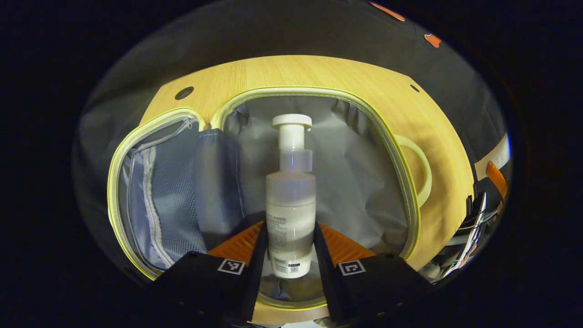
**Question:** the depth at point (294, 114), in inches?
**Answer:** 4.6 inches

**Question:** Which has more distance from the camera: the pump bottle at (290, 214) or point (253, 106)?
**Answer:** point (253, 106)

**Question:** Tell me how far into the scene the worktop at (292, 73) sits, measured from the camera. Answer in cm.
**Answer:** 30.0 centimetres

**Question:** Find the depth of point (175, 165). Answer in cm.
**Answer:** 16.2 centimetres

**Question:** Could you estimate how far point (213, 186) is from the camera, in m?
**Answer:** 0.127 metres

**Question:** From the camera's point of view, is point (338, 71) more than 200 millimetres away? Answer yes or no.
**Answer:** yes

